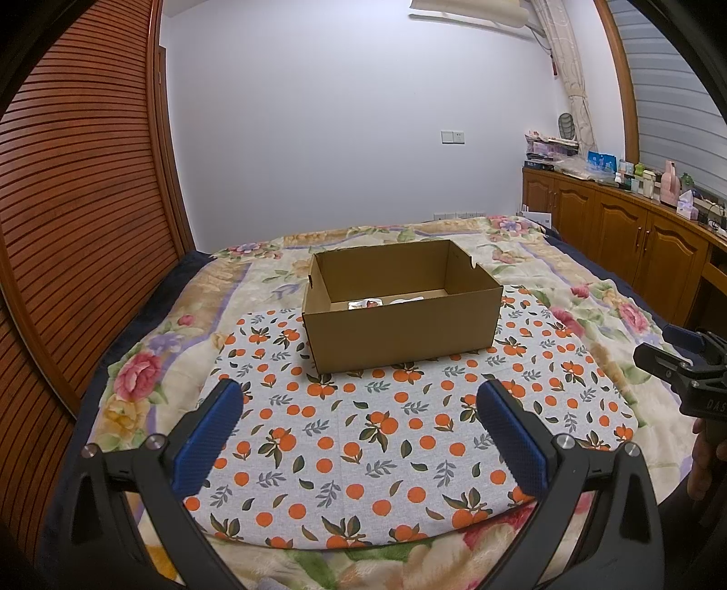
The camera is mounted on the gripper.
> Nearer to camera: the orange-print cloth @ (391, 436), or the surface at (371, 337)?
orange-print cloth @ (391, 436)
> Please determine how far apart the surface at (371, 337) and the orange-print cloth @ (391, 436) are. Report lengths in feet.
0.5
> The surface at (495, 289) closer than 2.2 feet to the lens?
Yes
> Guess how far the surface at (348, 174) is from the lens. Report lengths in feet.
5.7
